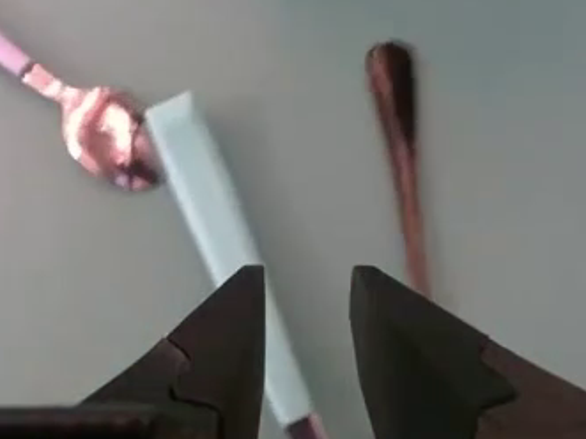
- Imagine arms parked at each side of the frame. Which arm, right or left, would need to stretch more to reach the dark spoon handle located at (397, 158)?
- Left
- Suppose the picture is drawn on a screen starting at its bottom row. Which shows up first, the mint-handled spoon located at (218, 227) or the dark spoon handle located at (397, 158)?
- The mint-handled spoon
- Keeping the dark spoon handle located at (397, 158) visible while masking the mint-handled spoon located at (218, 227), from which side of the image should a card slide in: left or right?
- Left
